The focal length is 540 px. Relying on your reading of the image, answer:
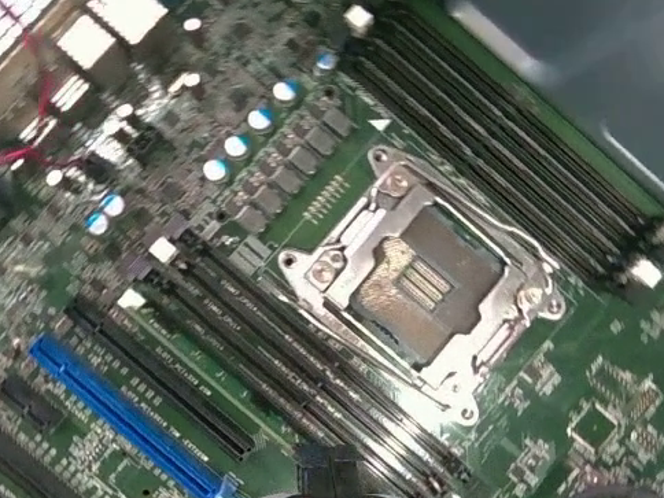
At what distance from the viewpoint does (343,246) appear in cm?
21.4

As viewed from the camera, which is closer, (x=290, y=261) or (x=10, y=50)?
(x=10, y=50)

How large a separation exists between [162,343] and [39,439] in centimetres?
6.2

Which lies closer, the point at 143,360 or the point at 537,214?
the point at 143,360

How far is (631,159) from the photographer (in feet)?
0.739

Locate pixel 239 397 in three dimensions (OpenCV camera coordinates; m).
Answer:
(-0.037, 0.059, 0.211)

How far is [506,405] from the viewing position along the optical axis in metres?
0.221

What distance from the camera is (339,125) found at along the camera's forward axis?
0.214 meters

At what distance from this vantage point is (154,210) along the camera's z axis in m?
0.212

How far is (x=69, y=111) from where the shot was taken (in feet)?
0.652

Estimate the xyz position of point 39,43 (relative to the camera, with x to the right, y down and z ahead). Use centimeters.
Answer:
(-10.1, -7.1, 18.1)

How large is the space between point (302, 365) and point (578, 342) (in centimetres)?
11.4

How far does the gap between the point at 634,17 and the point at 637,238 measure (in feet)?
0.292

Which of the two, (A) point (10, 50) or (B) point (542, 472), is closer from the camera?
(A) point (10, 50)

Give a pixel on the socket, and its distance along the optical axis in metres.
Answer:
[427, 277], 0.218 metres

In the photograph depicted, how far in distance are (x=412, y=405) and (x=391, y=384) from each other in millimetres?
12

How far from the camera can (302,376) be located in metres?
0.210

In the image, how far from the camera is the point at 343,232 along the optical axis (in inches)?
8.47
